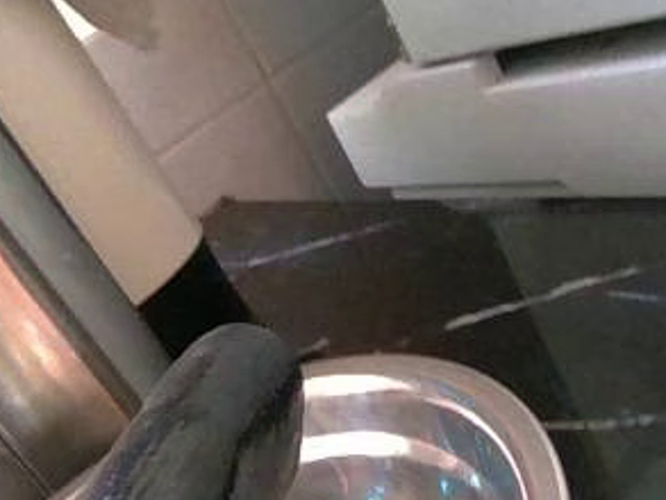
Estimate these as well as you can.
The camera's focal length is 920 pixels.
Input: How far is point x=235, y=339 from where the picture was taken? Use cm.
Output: I'd estimate 9.0 cm.
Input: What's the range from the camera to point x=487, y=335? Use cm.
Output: About 29.3 cm.
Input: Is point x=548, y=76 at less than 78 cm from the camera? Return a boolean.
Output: True
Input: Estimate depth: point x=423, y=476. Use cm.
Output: It's 18.4 cm away.
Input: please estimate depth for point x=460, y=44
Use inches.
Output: I'd estimate 16.7 in.
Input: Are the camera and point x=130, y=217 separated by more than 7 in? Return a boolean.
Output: True
